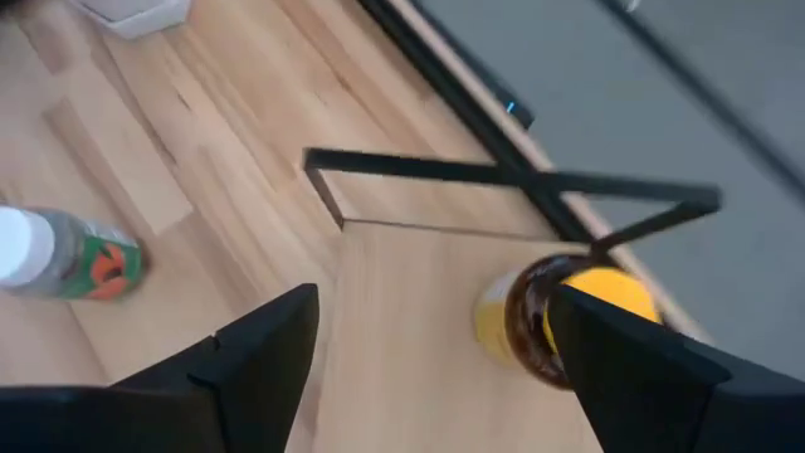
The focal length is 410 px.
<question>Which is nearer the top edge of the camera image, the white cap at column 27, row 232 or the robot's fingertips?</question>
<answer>The white cap at column 27, row 232.</answer>
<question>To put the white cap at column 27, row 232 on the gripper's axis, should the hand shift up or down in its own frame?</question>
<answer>Down.</answer>
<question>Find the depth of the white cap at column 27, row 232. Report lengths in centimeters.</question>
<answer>~25.6 centimetres.</answer>
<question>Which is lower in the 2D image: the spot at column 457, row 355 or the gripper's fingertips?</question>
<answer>The spot at column 457, row 355.</answer>
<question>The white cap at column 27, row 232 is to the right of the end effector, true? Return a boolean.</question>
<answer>False</answer>
